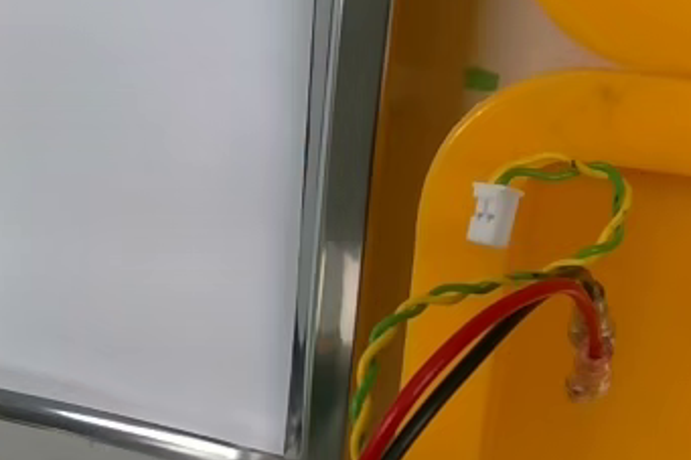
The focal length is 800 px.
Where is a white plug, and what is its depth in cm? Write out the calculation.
Pixel: (495, 213)
Edge pixels: (489, 246), (498, 186)
Size in pixels = sqrt((498 - 489)^2 + (246 - 186)^2) = 61 px
Physical size ≈ 1.0 cm
Distance from the camera = focal length * physical size / size in pixels = 800 * 1.0 / 61 = 13.1 cm
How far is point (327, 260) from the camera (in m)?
0.188
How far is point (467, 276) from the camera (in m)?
0.142
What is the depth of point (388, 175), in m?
0.209
